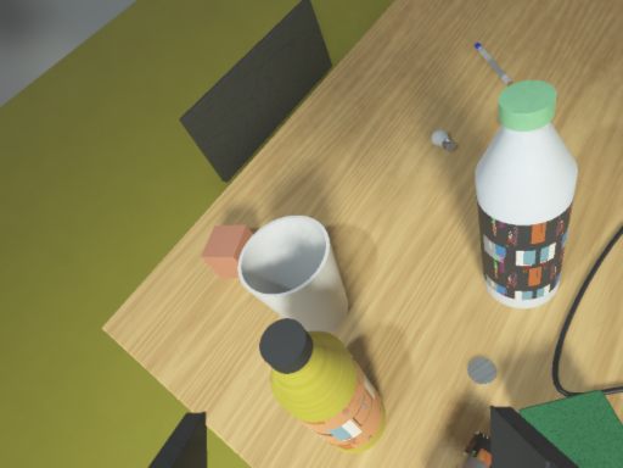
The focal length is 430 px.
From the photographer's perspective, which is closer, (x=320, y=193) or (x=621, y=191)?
(x=621, y=191)

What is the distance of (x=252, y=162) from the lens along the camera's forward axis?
64.1cm

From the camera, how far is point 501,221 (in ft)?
0.966

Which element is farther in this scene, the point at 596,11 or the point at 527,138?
the point at 596,11

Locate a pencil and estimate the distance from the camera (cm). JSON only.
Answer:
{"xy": [493, 65], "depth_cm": 57.6}

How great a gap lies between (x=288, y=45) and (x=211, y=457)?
1.680 metres

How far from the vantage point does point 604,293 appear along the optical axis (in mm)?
358

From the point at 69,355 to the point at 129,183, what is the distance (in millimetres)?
939

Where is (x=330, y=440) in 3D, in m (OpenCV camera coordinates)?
(0.014, 0.155, 0.321)

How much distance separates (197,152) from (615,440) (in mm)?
2116

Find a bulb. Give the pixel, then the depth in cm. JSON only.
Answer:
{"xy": [442, 140], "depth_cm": 51.1}

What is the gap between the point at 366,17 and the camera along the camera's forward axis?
2417 mm

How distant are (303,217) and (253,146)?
1655 mm

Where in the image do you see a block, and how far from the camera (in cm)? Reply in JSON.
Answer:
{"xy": [225, 249], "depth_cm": 48.2}

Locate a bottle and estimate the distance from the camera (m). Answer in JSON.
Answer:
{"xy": [323, 385], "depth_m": 0.263}

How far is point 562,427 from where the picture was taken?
28.1cm

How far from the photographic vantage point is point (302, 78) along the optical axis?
2081 millimetres

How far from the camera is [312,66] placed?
6.911ft

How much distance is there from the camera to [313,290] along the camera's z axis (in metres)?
0.352

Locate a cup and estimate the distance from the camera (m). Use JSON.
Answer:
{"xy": [290, 266], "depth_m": 0.432}

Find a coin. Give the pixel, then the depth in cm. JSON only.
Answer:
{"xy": [482, 371], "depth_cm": 35.2}

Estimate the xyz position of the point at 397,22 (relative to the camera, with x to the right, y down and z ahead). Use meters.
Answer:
(0.150, -0.369, 0.745)

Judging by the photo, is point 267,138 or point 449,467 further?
point 267,138
